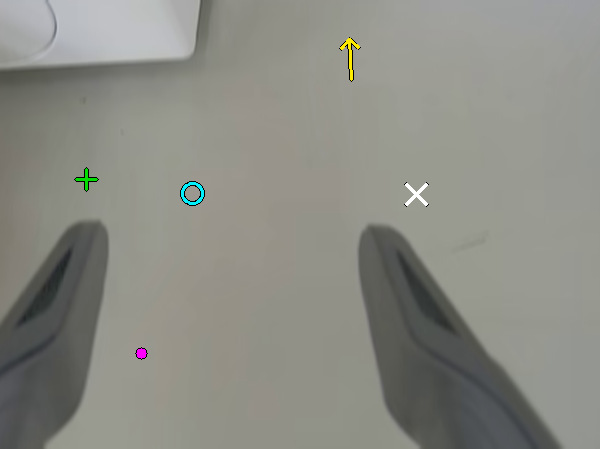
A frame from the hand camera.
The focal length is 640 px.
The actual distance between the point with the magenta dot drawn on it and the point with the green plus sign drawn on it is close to 9 cm.
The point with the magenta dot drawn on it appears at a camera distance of 28 cm.
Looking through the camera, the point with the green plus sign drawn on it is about 31 cm away.
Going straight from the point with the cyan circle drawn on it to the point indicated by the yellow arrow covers 11 cm.
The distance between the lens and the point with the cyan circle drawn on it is 30 cm.
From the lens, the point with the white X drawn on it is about 29 cm away.
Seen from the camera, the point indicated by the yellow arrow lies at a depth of 32 cm.
